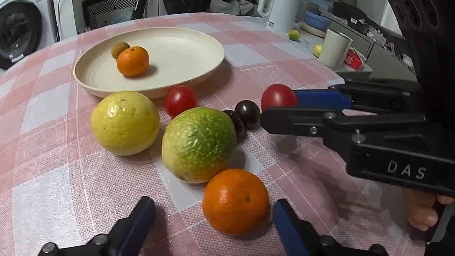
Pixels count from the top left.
Q1. In standard image pixel coordinates, would the check x(the yellow fruit near (125, 123)) < x(the loose mandarin near (235, 201)) pass?
A1. Yes.

Q2. Would the yellow fruit near (125, 123) be cut away before the middle if you cropped the photo bit by bit from its left side?
A2. Yes.

